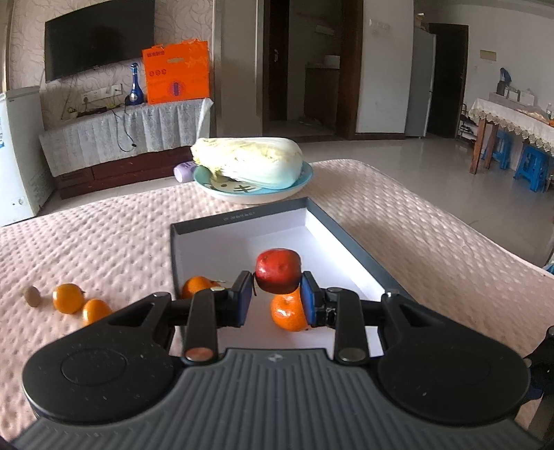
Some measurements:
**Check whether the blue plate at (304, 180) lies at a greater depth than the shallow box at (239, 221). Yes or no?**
Yes.

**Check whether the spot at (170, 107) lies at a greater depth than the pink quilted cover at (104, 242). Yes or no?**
Yes.

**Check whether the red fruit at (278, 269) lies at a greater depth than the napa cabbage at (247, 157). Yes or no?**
No.

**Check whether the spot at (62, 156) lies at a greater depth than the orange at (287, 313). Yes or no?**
Yes.

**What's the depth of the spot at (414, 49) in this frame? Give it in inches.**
88.4 inches.

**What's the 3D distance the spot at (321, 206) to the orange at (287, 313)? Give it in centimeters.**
23.4 centimeters.

